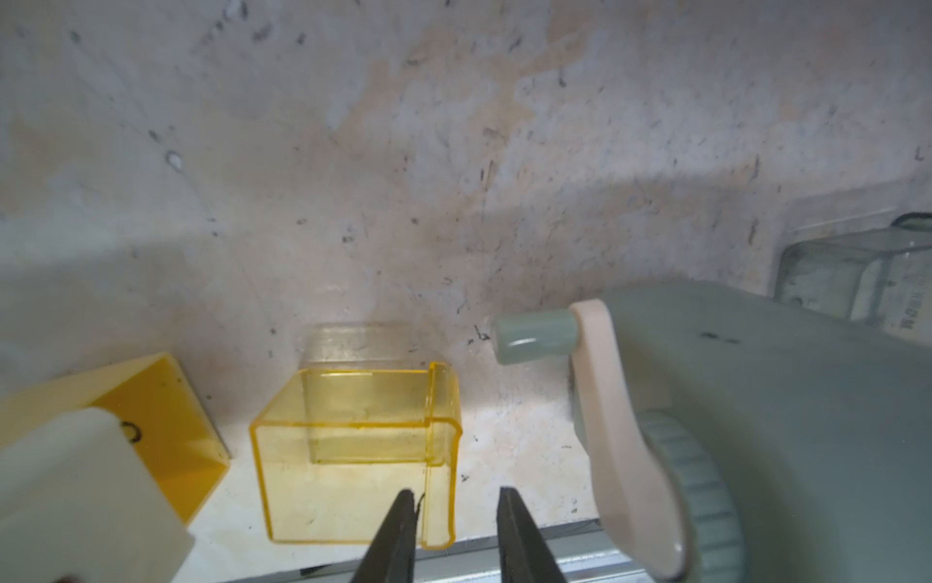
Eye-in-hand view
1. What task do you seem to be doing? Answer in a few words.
Reaching for a yellow container
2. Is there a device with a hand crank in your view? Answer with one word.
Yes
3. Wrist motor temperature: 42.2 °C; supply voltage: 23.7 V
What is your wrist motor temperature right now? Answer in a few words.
42.2 °C
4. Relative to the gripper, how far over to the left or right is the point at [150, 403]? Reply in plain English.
Lining my fingers up with the point at [150, 403] takes a sideways move of 9.4 centimeters left.
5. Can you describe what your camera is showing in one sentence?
A see-through yellow container sits on a worn, speckled surface between a grey-green device with a hand crank and a yellow and white object, with two dark gripper tips at the bottom edge.
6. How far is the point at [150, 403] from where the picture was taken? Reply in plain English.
The camera is separated from the point at [150, 403] by 9.8 centimeters.
